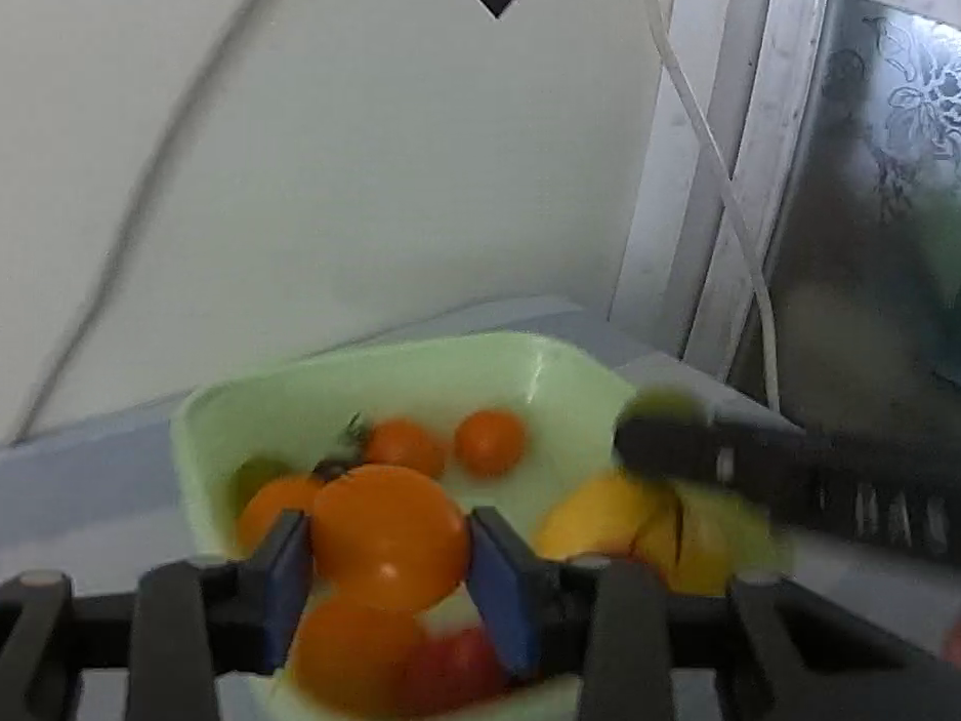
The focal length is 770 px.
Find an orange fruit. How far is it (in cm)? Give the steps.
Position in the image: (388, 534)
Edge pixels: (390, 466), (390, 610)
Span in pixels = 610 − 466 = 144 px
True span ≈ 2.8 cm
Distance from the camera = focal length × true span / span in pixels = 770 × 2.8 / 144 = 15.0 cm
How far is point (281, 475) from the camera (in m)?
0.274
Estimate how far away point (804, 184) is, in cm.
45.8
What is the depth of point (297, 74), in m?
0.330
